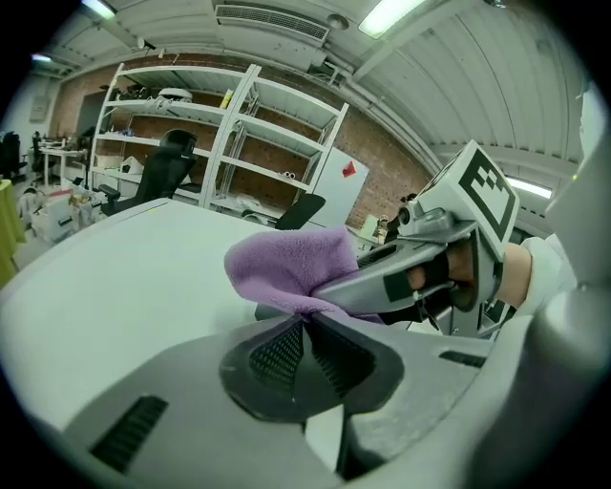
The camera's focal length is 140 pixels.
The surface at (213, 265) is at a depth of 25.6 cm.
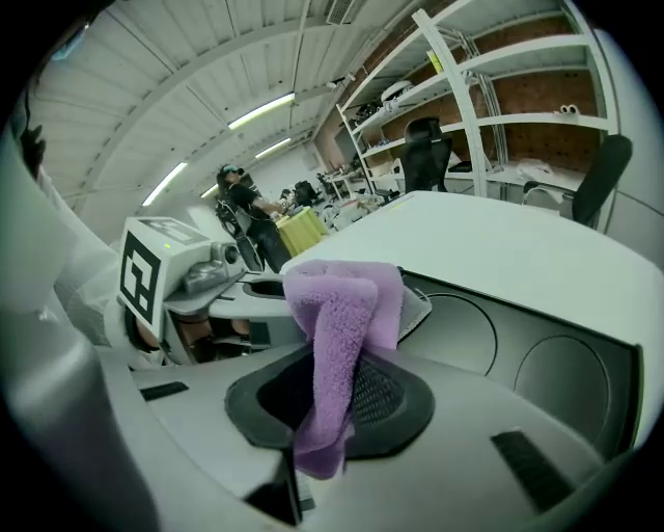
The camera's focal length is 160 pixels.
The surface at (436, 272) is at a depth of 24.0 cm.
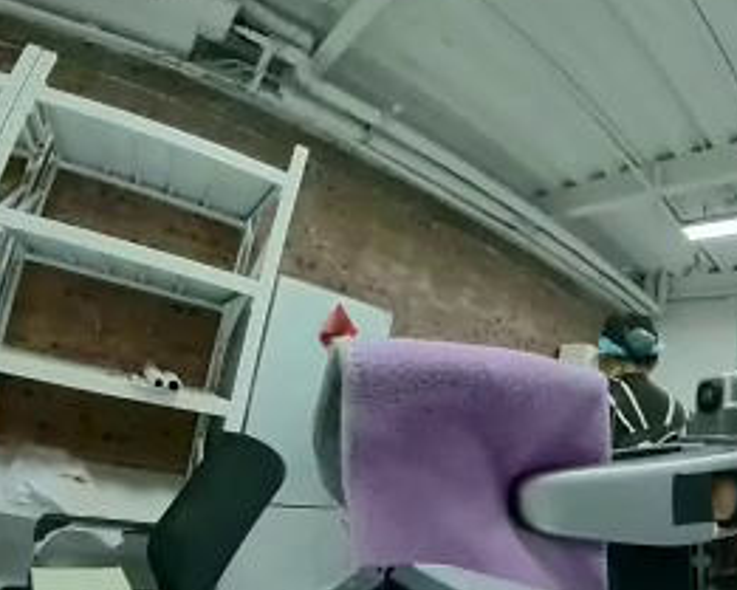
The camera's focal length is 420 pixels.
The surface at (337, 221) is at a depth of 243.6 cm.
